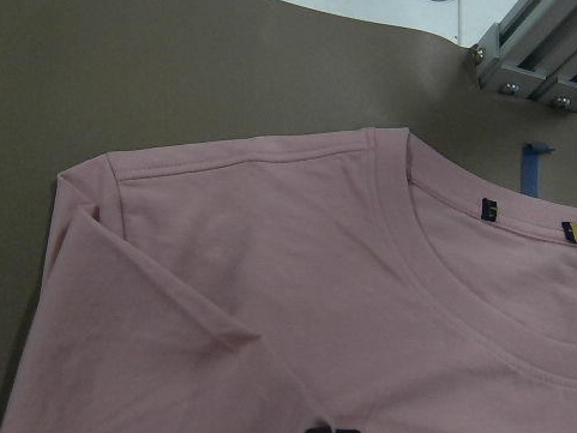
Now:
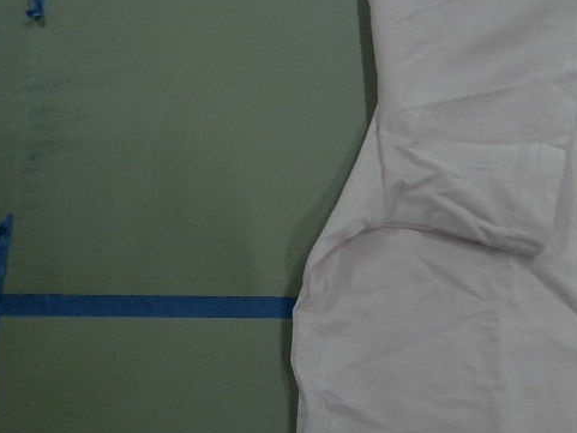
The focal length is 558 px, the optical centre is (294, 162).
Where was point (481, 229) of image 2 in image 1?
out of view
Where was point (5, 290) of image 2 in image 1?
out of view
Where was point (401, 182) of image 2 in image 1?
out of view
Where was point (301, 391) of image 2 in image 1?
out of view
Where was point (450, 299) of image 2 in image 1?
out of view
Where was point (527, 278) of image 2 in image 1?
out of view
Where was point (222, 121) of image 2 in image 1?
out of view
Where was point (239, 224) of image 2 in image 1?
out of view
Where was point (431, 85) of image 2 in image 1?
out of view
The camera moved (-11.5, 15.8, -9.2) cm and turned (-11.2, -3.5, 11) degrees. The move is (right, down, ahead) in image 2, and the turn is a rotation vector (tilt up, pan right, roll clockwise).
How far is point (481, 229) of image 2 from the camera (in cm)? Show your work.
Same point in image 1: out of view, so can't triangulate
Depth by eye ≈ 28.5 cm
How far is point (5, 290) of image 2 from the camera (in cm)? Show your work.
Same point in image 1: out of view, so can't triangulate
Depth by eye ≈ 25.8 cm
